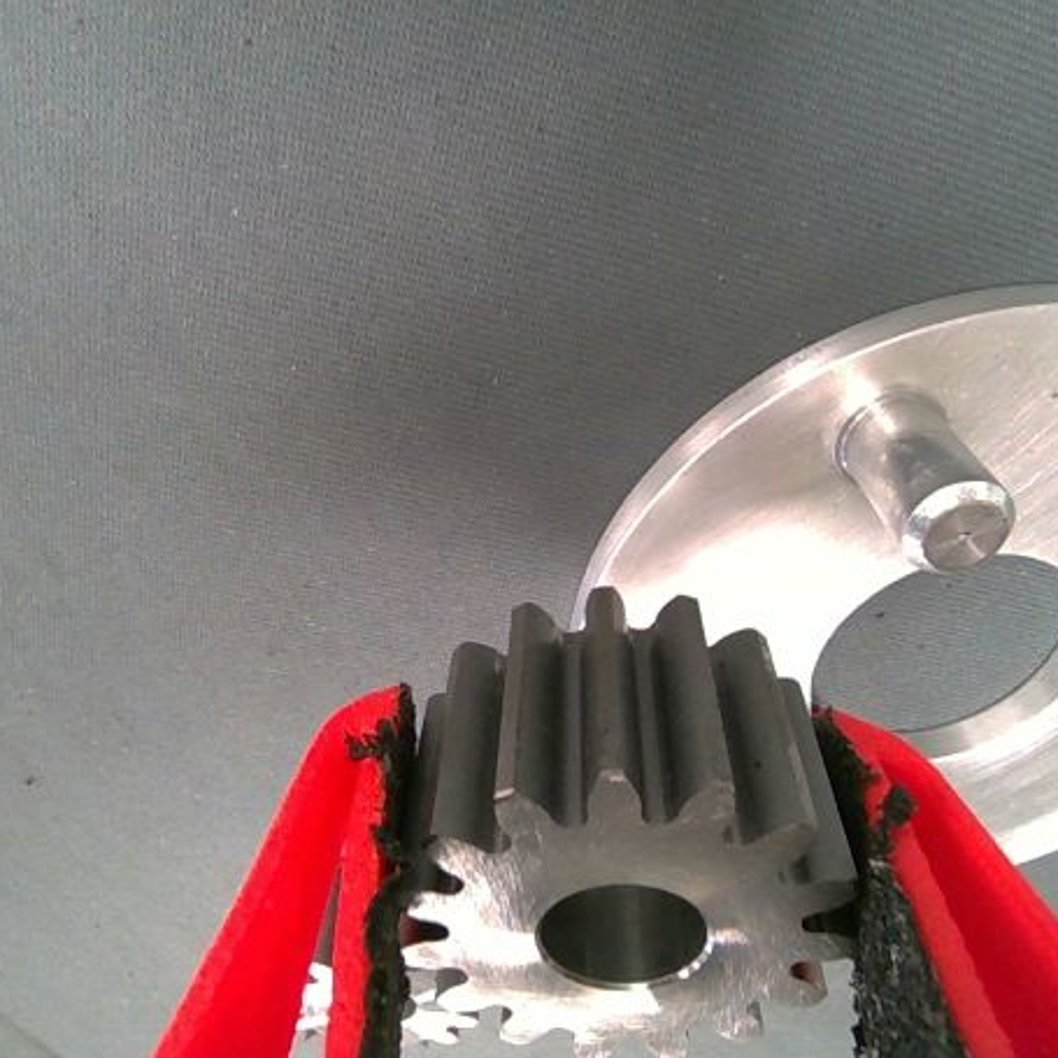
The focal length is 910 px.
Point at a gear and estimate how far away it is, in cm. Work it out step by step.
Location: (622, 808)
Opposite edges: (412, 817), (842, 831)
Size in pixels = √((842 - 412)² + (831 - 817)²) = 430 px
Actual size ≈ 3.7 cm
Distance from the camera = focal length × actual size / size in pixels = 910 × 3.7 / 430 = 7.8 cm
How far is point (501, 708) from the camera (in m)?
0.084
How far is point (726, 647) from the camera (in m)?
0.089
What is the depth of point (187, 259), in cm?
12.0
